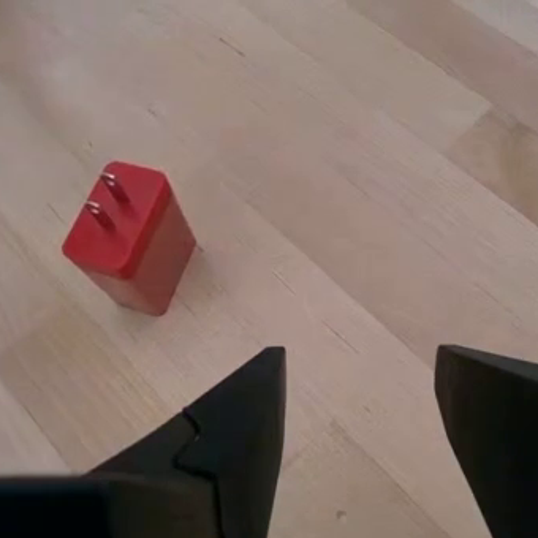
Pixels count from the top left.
Q: how far are the fingertips from the red block, in centimeters?
Answer:
around 12.9 cm
